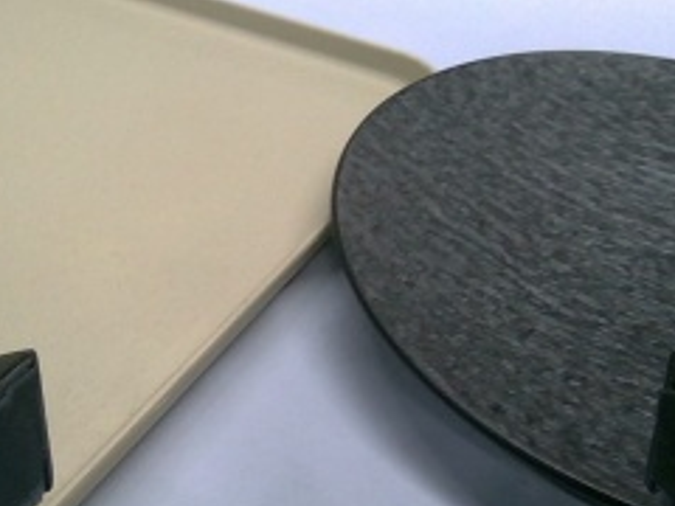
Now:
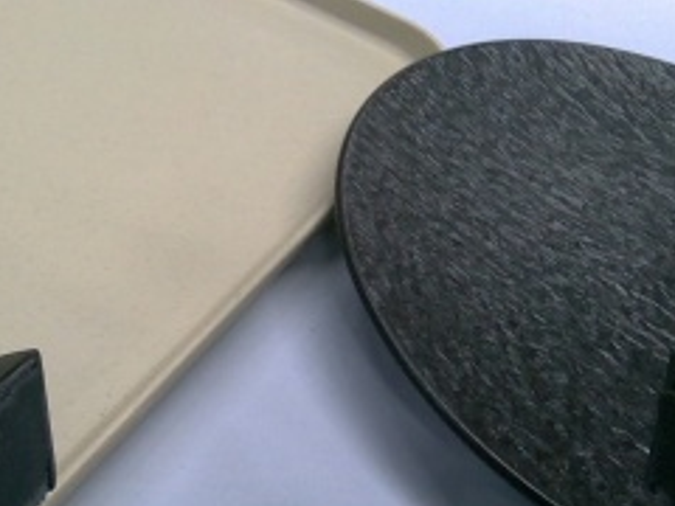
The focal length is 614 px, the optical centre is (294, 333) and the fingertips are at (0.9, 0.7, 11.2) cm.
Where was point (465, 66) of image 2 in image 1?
[455, 84]
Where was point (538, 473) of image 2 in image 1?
[531, 436]
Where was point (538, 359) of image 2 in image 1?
[538, 339]
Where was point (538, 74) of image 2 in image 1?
[529, 83]
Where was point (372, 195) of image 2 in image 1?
[367, 205]
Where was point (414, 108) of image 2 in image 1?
[407, 126]
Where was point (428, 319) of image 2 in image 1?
[424, 309]
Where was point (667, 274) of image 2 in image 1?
[670, 252]
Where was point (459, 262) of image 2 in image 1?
[455, 258]
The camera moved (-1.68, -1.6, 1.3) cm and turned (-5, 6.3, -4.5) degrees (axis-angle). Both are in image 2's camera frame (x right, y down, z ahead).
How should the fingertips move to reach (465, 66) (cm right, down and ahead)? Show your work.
Same point in image 1: (455, 84)
Lens distortion: small
Corrected for the turn = (455, 84) rotated by (5, -6.3, 4.5) degrees = (411, 37)
Shift in x = 411 − 465 = -54 px
Pixels from centre = 411 − 294 = 117 px
Depth = (focal length × move right − pixels from centre × move ahead) / shift = (614 × (-1.68) − 117 × 1.3) / (-54) = (-1031.52 − 152.1) / (-54) = -1183.62 / (-54) = 21.9 cm
Right of the camera = (x − centre x) × depth / focal length = (465 − 294) × 21.9 / 614 = 6.1 cm
Down from the camera = (y − centre y) × depth / focal length = (66 − 333) × 21.9 / 614 = -9.5 cm
Offset = (right, down, depth) − fingertips = (6.1, -9.5, 21.9) − (0.9, 0.7, 11.2) = (5.2, -10.2, 10.7) cm
Between the fingers? no
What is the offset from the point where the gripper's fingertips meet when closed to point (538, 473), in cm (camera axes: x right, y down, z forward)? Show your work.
Same point in image 1: (531, 436)
Lens distortion: small
Corrected for the turn = (531, 436) rotated by (5, -6.3, 4.5) degrees = (448, 394)
Shift in x = 448 − 538 = -90 px
Pixels from centre = 448 − 294 = 154 px
Depth = (focal length × move right − pixels from centre × move ahead) / shift = (614 × (-1.68) − 154 × 1.3) / (-90) = (-1031.52 − 200.2) / (-90) = -1231.72 / (-90) = 13.7 cm
Right of the camera = (x − centre x) × depth / focal length = (538 − 294) × 13.7 / 614 = 5.4 cm
Down from the camera = (y − centre y) × depth / focal length = (473 − 333) × 13.7 / 614 = 3.1 cm
Offset = (right, down, depth) − fingertips = (5.4, 3.1, 13.7) − (0.9, 0.7, 11.2) = (4.5, 2.4, 2.5) cm
Between the fingers? no
